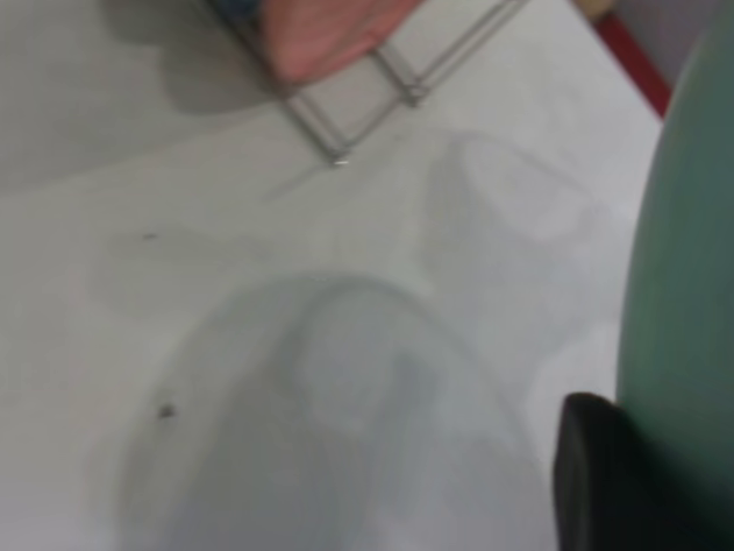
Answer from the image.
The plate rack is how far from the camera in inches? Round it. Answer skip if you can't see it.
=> 13 inches.
